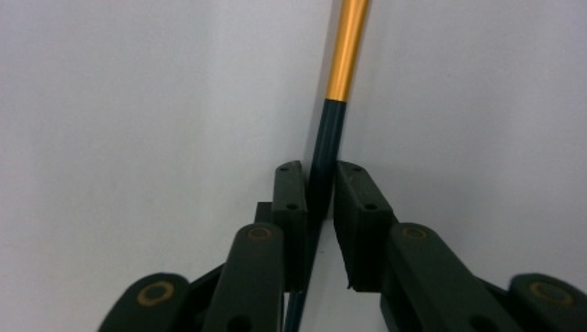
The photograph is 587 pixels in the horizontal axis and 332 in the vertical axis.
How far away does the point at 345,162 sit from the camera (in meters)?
0.098

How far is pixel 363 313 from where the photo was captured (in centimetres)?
12.5

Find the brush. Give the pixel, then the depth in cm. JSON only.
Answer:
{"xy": [346, 57], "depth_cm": 10.1}

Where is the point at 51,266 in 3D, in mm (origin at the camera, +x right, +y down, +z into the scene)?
(-100, 43, 124)

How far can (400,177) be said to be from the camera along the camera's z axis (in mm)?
113

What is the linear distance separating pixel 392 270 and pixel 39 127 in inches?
5.17

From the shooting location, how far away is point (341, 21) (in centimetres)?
10.1

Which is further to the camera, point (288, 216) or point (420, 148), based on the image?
point (420, 148)

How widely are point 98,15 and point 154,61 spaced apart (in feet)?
0.078

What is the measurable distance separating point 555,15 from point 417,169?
0.221ft

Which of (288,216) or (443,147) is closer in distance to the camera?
(288,216)

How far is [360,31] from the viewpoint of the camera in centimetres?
10.0

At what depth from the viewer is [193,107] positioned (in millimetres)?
109

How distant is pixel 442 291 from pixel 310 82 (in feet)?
0.255

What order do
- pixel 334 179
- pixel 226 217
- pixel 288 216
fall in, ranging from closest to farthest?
pixel 288 216
pixel 334 179
pixel 226 217

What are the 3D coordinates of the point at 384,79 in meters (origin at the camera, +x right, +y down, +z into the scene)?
(0.032, -0.030, 0.105)

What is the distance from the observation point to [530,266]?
11.9 centimetres

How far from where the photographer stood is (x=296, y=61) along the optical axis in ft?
0.344
